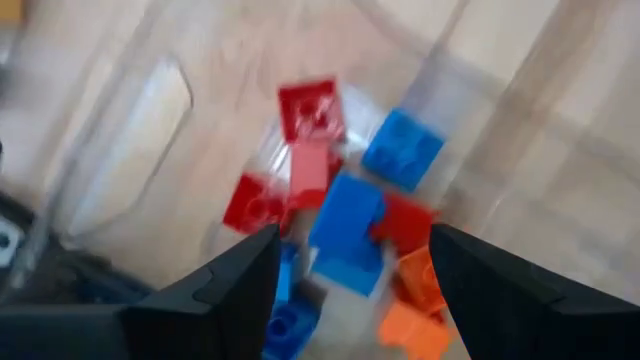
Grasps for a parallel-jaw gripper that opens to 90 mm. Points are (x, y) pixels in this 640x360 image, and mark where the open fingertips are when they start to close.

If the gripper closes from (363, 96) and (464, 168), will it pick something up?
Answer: Yes

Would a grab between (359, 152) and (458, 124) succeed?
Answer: No

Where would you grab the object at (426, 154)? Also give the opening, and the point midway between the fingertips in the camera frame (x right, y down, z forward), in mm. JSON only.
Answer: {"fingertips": [[359, 113], [451, 174]], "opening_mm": 61, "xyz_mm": [46, -22, 181]}

